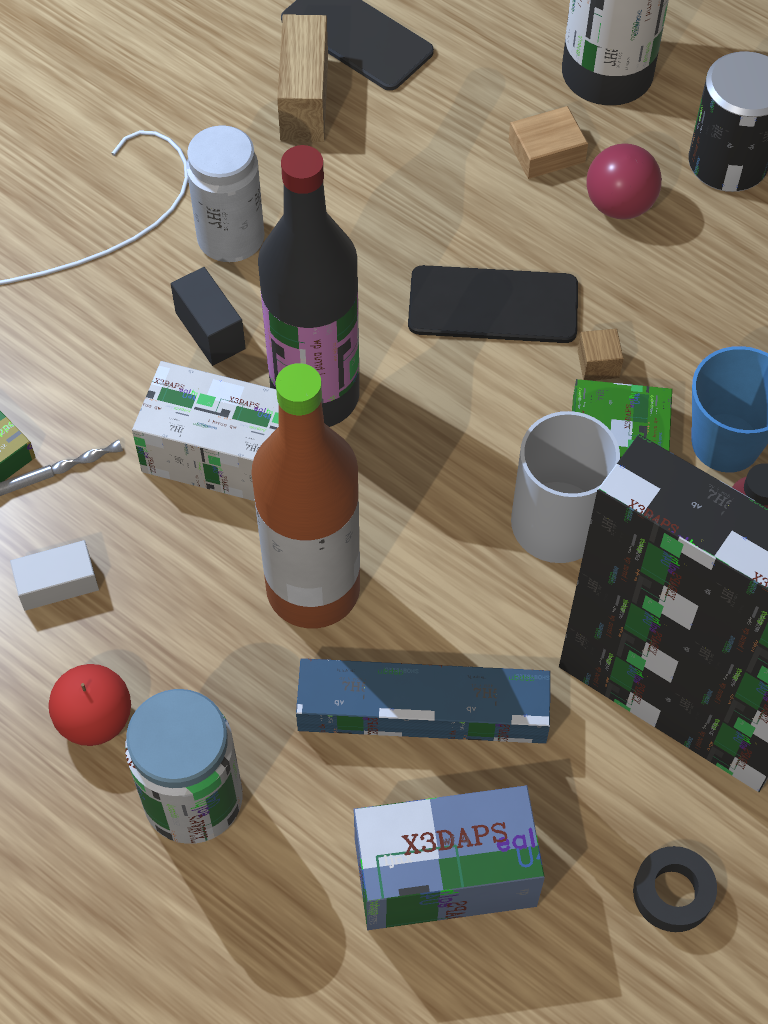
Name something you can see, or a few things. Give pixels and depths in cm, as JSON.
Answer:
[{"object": "ball", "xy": [624, 181], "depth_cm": 156.4}, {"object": "phone", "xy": [368, 40], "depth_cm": 171.0}]

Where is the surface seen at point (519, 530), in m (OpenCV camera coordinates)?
(0.109, 0.015, 1.443)

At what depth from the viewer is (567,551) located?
143.3 cm

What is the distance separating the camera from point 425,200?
162.8cm

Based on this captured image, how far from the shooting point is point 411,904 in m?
1.263

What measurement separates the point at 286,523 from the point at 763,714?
361 millimetres

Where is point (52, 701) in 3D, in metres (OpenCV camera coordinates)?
(-0.249, 0.142, 1.343)

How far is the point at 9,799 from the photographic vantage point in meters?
1.353

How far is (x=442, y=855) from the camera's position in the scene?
1257 mm

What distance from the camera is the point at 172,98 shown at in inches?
66.36

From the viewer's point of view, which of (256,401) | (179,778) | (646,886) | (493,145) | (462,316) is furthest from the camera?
(493,145)

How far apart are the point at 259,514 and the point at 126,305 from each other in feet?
1.165

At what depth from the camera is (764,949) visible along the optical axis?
4.265 feet

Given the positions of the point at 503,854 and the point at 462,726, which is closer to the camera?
the point at 503,854

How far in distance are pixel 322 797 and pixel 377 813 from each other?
0.093 m

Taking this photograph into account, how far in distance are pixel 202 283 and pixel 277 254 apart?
0.207m

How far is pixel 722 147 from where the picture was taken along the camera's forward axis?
1582 mm
